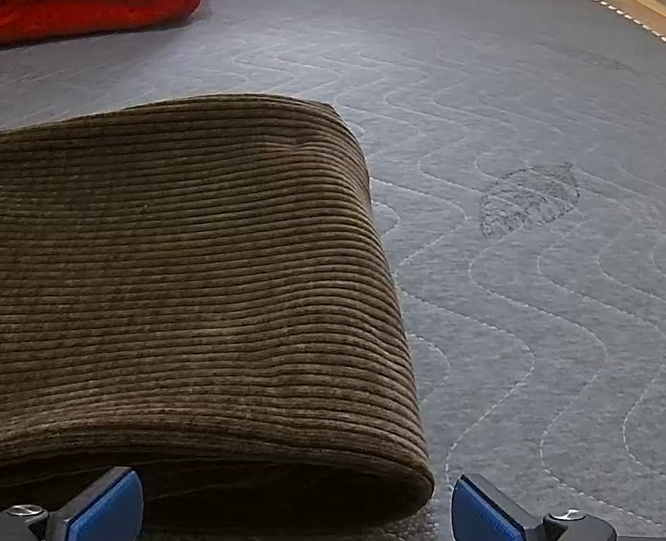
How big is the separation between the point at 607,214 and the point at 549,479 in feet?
0.933

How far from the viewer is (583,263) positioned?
1.425 ft

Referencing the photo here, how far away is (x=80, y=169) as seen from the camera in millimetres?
342

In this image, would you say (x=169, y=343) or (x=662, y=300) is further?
(x=662, y=300)

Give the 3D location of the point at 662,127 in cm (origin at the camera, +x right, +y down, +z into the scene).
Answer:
(38.5, -17.5, 66.2)

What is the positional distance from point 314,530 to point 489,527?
0.524 ft

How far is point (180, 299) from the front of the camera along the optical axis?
28.6cm

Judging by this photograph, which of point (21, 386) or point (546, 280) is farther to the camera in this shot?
point (546, 280)

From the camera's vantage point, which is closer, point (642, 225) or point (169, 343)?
point (169, 343)

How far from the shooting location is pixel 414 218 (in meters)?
0.470

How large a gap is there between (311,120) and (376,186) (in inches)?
5.46

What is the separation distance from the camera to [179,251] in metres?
0.310

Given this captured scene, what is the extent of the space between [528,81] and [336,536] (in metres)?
0.641

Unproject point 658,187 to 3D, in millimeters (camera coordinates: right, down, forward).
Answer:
(307, -84, 543)

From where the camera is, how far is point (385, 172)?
0.525 metres

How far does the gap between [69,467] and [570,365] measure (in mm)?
273

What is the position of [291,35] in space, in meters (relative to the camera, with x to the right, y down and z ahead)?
(-0.054, -0.332, 0.853)

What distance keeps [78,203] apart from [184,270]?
0.083m

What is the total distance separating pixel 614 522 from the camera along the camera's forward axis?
264 mm

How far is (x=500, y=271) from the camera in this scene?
16.54 inches

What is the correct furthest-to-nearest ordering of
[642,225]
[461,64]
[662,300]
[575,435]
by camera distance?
1. [461,64]
2. [642,225]
3. [662,300]
4. [575,435]

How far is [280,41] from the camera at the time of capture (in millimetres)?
826

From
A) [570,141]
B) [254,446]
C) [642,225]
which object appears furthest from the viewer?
[570,141]
